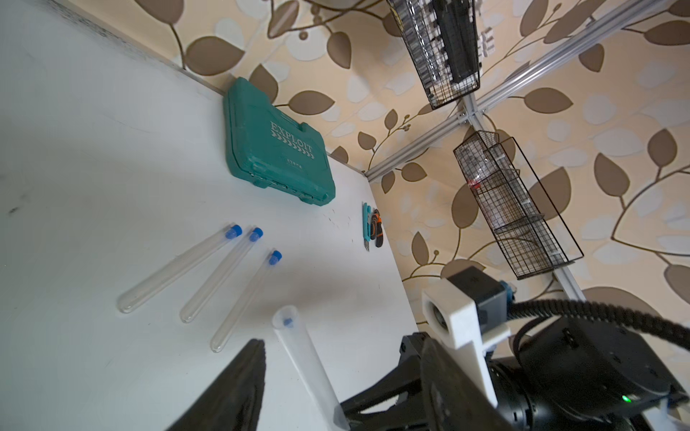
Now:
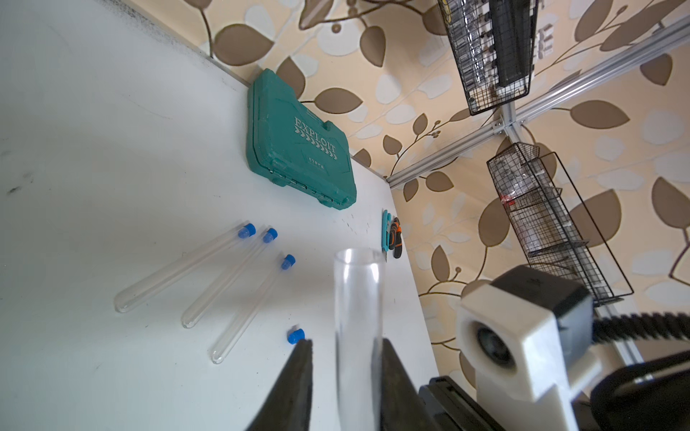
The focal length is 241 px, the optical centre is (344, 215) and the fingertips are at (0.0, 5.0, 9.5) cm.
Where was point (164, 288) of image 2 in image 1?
[161, 288]
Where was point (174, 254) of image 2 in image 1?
[167, 257]
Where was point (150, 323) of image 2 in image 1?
[152, 320]
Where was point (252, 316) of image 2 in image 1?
[245, 308]
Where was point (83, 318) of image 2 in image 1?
[91, 319]
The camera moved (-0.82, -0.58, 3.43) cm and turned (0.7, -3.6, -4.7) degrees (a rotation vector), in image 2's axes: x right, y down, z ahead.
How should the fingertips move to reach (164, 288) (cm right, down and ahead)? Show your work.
Same point in image 1: (161, 288)
Lens distortion: small, but non-square pixels can throw off triangulation
Depth ≈ 24.2 cm
Right of the camera ≈ -18.1 cm
Down from the camera ≈ 6.9 cm
From the fingertips = (right, down, depth) − fingertips = (-18.1, 6.9, 24.2) − (0.0, 5.0, 9.5) = (-18.1, 1.9, 14.7) cm
Is that point where the fingertips would close? no
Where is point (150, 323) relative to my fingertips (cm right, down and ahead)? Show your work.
Same point in image 1: (152, 320)
Lens distortion: small
Corrected for the turn = (152, 320) rotated by (-0.7, 3.6, 4.7) degrees = (167, 304)
Disparity in y = 304 − 323 = -19 px
Pixels from centre = 304 − 215 = 89 px
Depth = (focal length × move down − pixels from centre × move ahead) / disparity = (241 × (-0.58) − 89 × 3.43) / (-19) = (-139.78 − 305.27) / (-19) = -445.05 / (-19) = 23.4 cm
Right of the camera ≈ -18.8 cm
Down from the camera ≈ 9.9 cm
From the fingertips = (right, down, depth) − fingertips = (-18.8, 9.9, 23.4) − (0.0, 5.0, 9.5) = (-18.8, 4.9, 13.9) cm
Is that point where the fingertips would close? no
